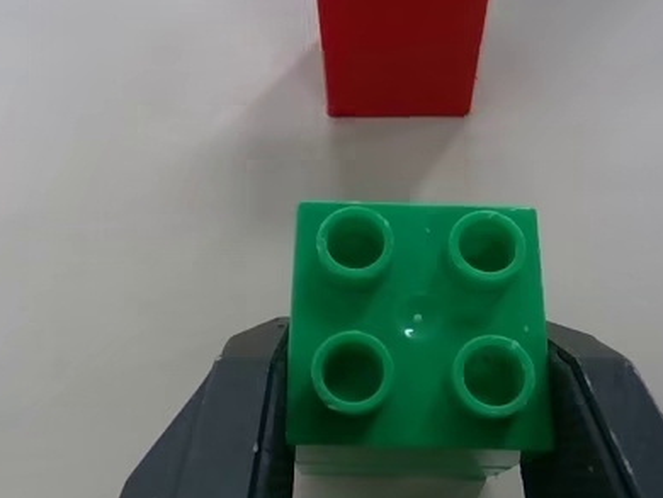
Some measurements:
Q: Camera distance of pixel column 148, row 158?
A: 15.4 centimeters
Q: Say which is more distant from the camera: pixel column 430, row 107 or pixel column 289, row 401.
A: Pixel column 430, row 107
Q: Estimate how far from the lens pixel column 342, row 138 is.
A: 15.2 centimeters
Q: Of the two, pixel column 334, row 446 and pixel column 451, row 170, which one is farther back?
A: Pixel column 451, row 170
Q: How far away from the viewer does pixel column 463, row 87 sit?
A: 14.6 centimeters
Q: I need the actual distance from pixel column 463, row 87 to pixel column 334, row 446, not the on-screen one.
A: 9.5 centimeters
Q: In three-dimensional space, how far apart are pixel column 451, row 170 and pixel column 342, row 138?
A: 2.6 centimeters
Q: I'm wondering how far pixel column 148, row 158 is from pixel column 430, row 107.
A: 6.5 centimeters
